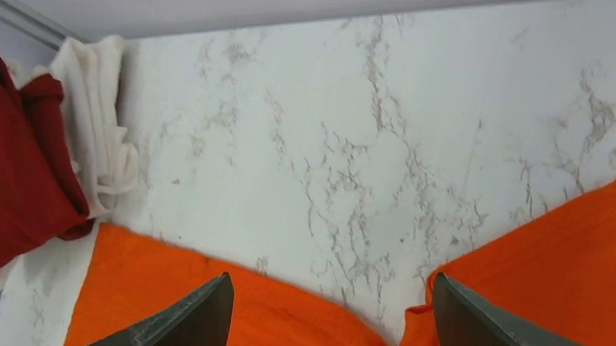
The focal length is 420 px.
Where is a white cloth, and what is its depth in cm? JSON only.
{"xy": [96, 108], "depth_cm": 47.6}
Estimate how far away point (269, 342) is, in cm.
33.3
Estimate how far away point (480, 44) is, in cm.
29.9
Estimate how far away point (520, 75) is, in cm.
28.0
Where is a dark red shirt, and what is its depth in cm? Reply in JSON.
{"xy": [30, 163], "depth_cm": 40.0}
